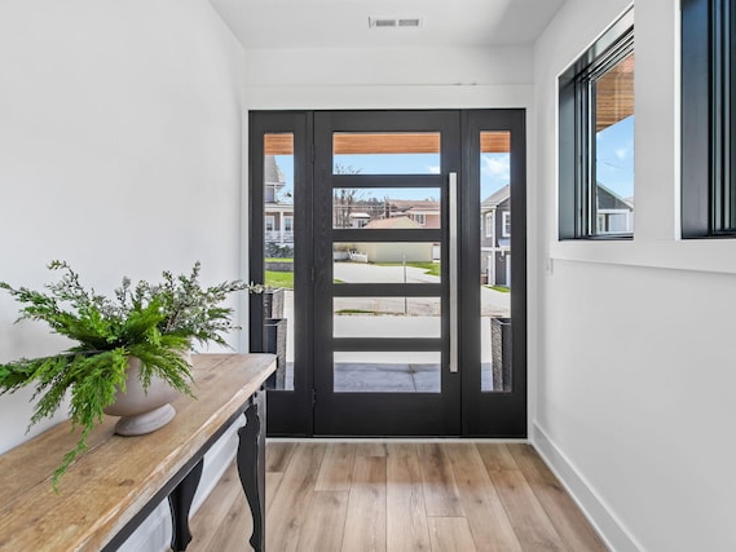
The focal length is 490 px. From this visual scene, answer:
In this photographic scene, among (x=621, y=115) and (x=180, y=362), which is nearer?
(x=180, y=362)

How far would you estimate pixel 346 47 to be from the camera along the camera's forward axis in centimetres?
310

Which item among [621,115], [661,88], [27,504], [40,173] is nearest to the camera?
[27,504]

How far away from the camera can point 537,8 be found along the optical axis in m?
2.60

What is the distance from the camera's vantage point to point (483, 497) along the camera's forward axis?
2.42 meters

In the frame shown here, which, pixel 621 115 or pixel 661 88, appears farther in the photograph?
pixel 621 115

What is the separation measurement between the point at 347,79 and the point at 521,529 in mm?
2668

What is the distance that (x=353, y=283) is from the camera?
10.3 ft

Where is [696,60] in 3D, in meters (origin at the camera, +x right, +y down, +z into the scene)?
(1.07, -0.70, 1.58)

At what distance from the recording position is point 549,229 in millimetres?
2861

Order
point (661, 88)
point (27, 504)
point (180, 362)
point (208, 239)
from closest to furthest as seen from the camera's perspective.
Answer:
point (27, 504) < point (180, 362) < point (661, 88) < point (208, 239)

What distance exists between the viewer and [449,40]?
3.00 m

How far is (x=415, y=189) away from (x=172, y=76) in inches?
60.7

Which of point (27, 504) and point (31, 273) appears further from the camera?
point (31, 273)

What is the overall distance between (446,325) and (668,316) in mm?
1593

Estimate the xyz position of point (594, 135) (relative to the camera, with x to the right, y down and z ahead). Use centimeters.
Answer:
(115, -72, 249)

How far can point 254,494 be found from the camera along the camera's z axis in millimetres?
1751

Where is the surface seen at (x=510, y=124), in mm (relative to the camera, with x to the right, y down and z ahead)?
(902, -957, 3098)

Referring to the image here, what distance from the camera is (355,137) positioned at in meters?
3.13

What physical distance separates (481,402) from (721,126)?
6.83 ft

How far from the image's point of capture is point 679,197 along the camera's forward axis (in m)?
1.61

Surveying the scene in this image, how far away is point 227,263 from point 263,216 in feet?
1.42

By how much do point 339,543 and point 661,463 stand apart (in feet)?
4.20
